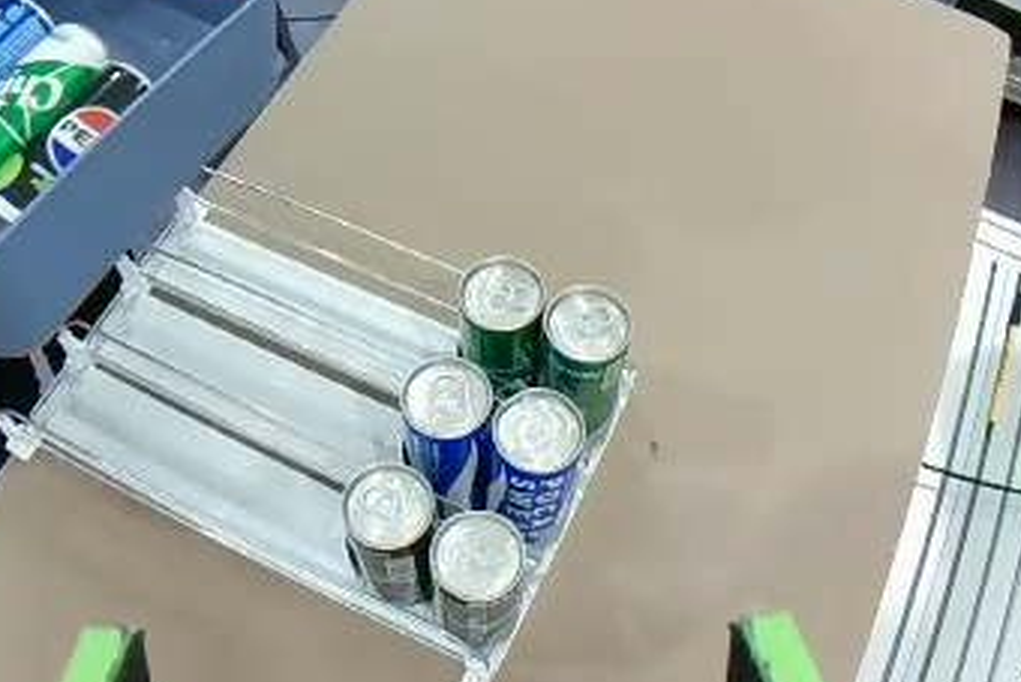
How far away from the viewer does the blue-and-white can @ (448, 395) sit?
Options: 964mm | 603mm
603mm
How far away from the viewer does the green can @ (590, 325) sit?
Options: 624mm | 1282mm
624mm
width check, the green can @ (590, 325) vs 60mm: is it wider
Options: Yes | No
No
